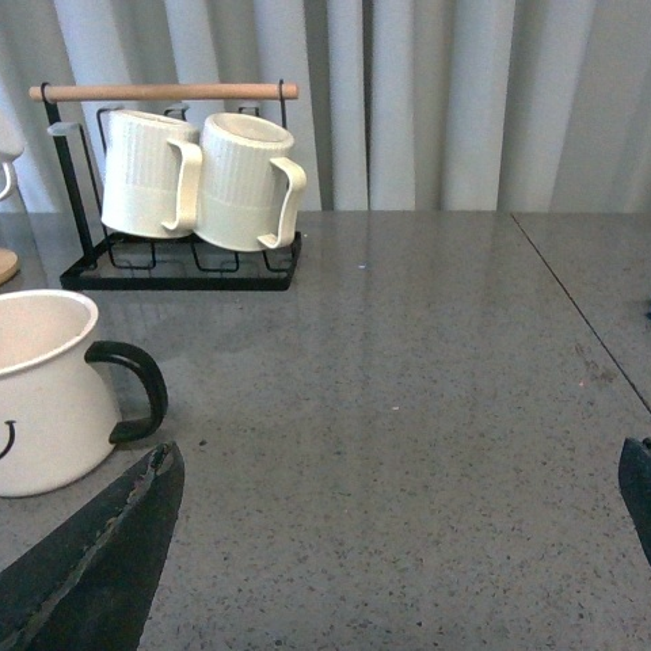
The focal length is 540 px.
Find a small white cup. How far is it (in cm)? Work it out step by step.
Position in the image: (155, 155)
Edge pixels: (147, 236), (157, 115)
Size in pixels = √((157 − 147)² + (236 − 115)²) = 121 px
Physical size ≈ 10.1 cm
Distance from the camera = focal length × physical size / size in pixels = 540 × 10.1 / 121 = 45.1 cm
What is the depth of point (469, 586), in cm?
24.9
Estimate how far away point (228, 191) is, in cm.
45.1
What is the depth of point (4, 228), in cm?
69.5
